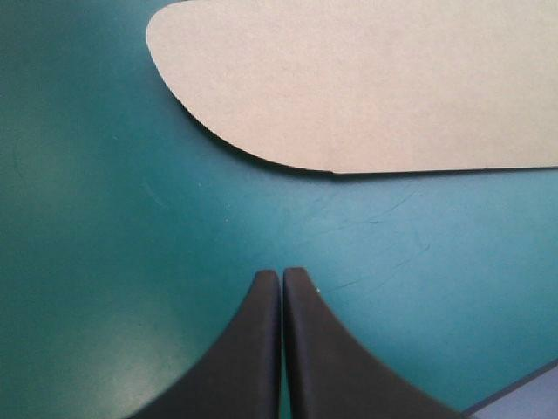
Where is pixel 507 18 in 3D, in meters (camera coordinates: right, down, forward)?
(0.118, -0.086, 0.221)

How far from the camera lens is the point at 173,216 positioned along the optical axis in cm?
21.1

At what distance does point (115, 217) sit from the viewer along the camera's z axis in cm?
21.3

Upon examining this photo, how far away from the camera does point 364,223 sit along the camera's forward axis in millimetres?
203

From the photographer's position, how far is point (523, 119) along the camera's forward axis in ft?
0.69

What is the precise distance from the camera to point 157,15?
23.6 cm

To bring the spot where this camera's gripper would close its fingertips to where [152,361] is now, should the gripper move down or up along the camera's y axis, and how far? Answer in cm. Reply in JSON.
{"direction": "down", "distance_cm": 4.7}

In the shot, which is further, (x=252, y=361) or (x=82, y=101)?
(x=82, y=101)

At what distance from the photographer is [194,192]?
0.698 feet

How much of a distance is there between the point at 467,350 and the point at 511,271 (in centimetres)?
4.0

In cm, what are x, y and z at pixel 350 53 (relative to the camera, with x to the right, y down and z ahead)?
(3.9, -6.9, 22.3)

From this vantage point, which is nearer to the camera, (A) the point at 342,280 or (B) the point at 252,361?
(B) the point at 252,361

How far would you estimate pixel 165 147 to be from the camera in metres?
0.22

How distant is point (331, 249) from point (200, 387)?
140mm

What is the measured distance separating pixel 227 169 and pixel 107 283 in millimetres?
78

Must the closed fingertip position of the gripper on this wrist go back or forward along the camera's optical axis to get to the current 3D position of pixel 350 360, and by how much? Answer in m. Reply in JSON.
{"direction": "back", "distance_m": 0.046}

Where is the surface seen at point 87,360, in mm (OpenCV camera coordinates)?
(-85, 79, 198)

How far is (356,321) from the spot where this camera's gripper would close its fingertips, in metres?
0.09

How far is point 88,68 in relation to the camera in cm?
23.4

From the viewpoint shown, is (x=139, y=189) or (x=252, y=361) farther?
(x=139, y=189)

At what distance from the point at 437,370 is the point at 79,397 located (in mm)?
157

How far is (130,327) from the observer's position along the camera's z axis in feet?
0.66

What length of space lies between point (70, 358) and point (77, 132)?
4.34 inches

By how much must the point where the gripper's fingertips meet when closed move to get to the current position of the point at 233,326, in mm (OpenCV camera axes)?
(-10, -4, -34)

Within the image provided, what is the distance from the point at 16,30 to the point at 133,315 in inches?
6.76
